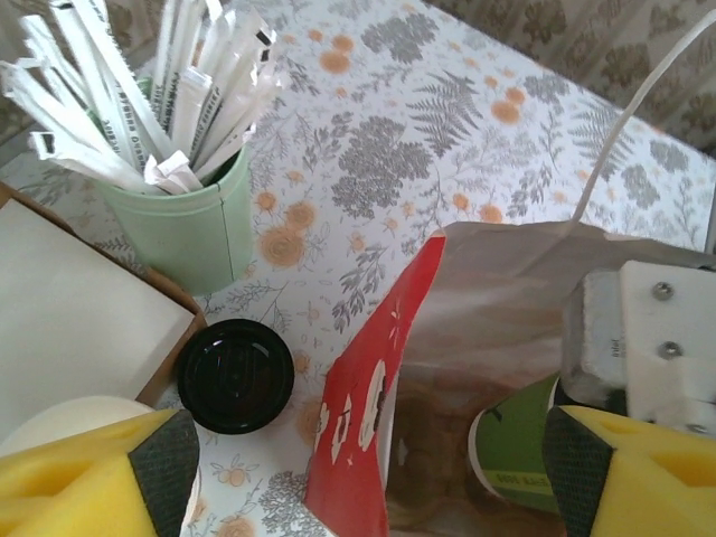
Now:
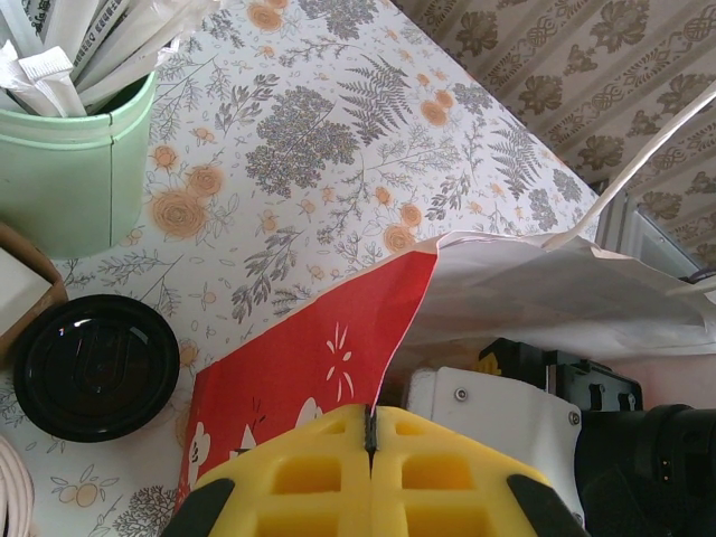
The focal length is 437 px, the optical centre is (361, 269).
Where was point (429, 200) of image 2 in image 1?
[508, 199]
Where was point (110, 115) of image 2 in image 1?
[217, 184]
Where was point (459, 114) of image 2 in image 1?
[532, 108]
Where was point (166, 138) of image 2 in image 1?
[265, 185]
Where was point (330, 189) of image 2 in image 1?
[410, 204]
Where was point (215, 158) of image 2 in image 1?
[306, 195]
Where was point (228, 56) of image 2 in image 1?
[308, 104]
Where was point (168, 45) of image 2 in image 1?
[248, 128]
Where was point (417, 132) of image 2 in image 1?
[490, 135]
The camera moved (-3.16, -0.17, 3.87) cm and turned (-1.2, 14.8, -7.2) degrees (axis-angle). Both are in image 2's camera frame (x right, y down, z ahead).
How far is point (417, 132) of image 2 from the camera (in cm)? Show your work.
Match in image 1: (490, 135)
Lens distortion: small
Without the rotation = (490, 135) rotated by (1.2, -14.8, 7.2) degrees = (390, 141)
Shift in x = 390 − 417 = -27 px
Pixels from centre = 390 − 361 = 29 px
Depth = (focal length × move right − pixels from centre × move ahead) / shift = (437 × (-3.16) − 29 × 3.87) / (-27) = (-1380.92 − 112.23) / (-27) = -1493.15 / (-27) = 55.3 cm
